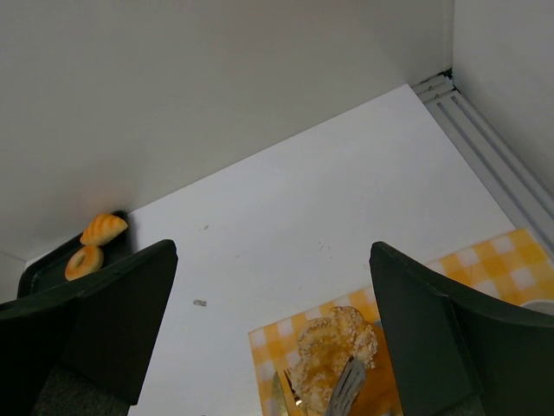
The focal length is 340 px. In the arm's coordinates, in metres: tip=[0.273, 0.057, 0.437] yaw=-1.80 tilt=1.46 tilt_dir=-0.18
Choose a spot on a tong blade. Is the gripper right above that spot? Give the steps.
Tong blade: at (346, 386)
Where the gripper would land: (403, 371)
Gap right in the image ≈ -0.048 m
Gap up in the image ≈ -0.028 m
Image right, in the arm's axes = (cos(yaw), sin(yaw)) = (cos(-1.80), sin(-1.80)) = (-0.227, -0.974)
Image up, in the arm's axes = (-sin(yaw), cos(yaw)) = (0.974, -0.227)
Move = gap right × image right + gap up × image up = -0.048 × (-0.227, -0.974) + (-0.028) × (0.974, -0.227) = (-0.016, 0.053) m
Goal = tip + move = (0.273, 0.057) + (-0.016, 0.053) = (0.257, 0.110) m
Distance to move = √((-0.016)² + 0.053²) = 0.055 m
Lined up (within 0.02 m)? 0.055 ≥ 0.02, so no
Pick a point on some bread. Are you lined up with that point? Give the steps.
Bread: at (333, 355)
Where the gripper would land: (403, 371)
Gap right in the image ≈ -0.066 m
Gap up in the image ≈ 0.007 m
Image right, in the arm's axes = (cos(yaw), sin(yaw)) = (cos(-1.80), sin(-1.80)) = (-0.227, -0.974)
Image up, in the arm's axes = (-sin(yaw), cos(yaw)) = (0.974, -0.227)
Move = gap right × image right + gap up × image up = -0.066 × (-0.227, -0.974) + 0.007 × (0.974, -0.227) = (0.022, 0.063) m
Goal = tip + move = (0.273, 0.057) + (0.022, 0.063) = (0.295, 0.120) m
Distance to move = √(0.022² + 0.063²) = 0.067 m
Lined up (within 0.02 m)? 0.067 ≥ 0.02, so no
